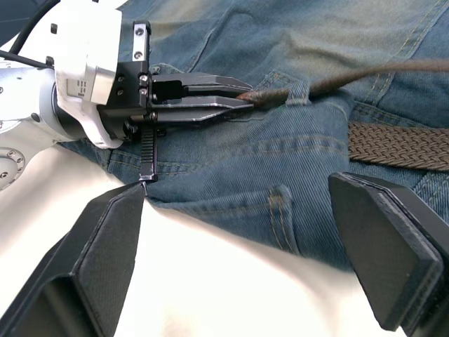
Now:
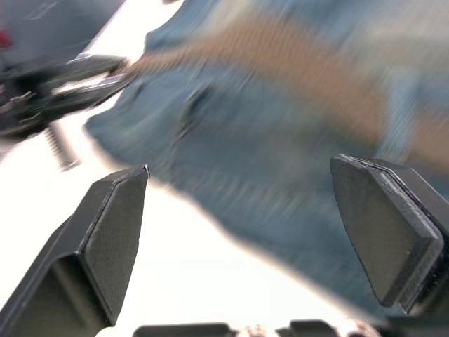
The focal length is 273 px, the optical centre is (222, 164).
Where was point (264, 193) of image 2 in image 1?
[185, 157]
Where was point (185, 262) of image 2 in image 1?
hidden
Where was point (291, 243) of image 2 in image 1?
[204, 198]
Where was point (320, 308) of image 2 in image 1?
[224, 253]
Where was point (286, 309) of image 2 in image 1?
[195, 257]
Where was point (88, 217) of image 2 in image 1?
on the gripper
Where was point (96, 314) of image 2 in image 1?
on the gripper
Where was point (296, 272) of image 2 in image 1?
[207, 225]
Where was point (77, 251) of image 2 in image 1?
on the gripper
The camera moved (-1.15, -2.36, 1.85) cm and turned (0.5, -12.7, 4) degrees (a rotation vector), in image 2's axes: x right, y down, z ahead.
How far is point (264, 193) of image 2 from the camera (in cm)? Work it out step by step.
Match in image 1: (185, 157)
Lens distortion: small
With the camera's turn undone = (185, 157) rotated by (-0.5, 12.7, -4) degrees = (245, 160)
Parallax in y = 160 - 193 = -33 px
Pixels from centre = 160 - 164 = -4 px
Depth = (focal length * move down - pixels from centre * move ahead) / parallax = (273 * (-2.36) - (-4) * 1.85) / (-33) = (-644.28 - (-7.4)) / (-33) = -636.88 / (-33) = 19.3 cm
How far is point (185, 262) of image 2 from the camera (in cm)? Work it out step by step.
Match in image 1: hidden, so can't triangulate
Estimated depth ~ 21.8 cm
